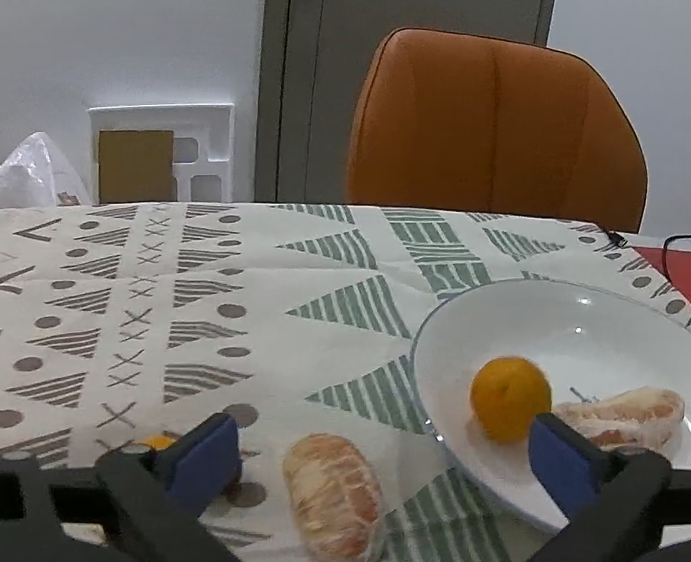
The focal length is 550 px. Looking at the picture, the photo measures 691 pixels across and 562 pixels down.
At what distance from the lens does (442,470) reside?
0.822 ft

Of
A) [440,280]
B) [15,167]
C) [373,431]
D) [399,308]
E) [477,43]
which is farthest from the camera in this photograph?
[15,167]

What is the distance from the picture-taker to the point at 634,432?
25.1 centimetres

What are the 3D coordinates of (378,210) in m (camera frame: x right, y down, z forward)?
(0.030, -0.066, 0.513)

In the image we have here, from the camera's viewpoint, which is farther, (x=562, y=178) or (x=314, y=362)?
(x=562, y=178)

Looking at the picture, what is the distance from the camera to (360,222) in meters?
0.483

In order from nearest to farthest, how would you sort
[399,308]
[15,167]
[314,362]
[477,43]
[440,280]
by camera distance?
[314,362]
[399,308]
[440,280]
[477,43]
[15,167]

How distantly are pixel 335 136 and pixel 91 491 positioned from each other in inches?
66.07

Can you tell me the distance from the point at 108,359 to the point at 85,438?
0.064 m

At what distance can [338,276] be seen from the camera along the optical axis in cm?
39.5

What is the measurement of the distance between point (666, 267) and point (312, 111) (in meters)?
1.334

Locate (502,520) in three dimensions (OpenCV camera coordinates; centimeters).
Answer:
(7.1, 11.0, 22.6)

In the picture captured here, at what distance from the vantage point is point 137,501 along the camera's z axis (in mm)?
78

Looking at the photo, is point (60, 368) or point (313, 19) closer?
point (60, 368)

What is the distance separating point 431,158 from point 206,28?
1.093 m

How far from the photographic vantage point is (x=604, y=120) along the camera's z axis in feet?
2.465

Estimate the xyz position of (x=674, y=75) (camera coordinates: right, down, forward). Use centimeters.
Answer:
(74.5, -47.9, 102.3)

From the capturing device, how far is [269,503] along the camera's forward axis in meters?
0.230

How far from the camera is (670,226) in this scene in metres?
1.083

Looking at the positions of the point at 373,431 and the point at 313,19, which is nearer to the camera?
the point at 373,431

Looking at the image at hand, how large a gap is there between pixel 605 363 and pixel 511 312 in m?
0.073

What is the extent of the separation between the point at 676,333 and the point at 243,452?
27.8 cm

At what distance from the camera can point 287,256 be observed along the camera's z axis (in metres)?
0.413
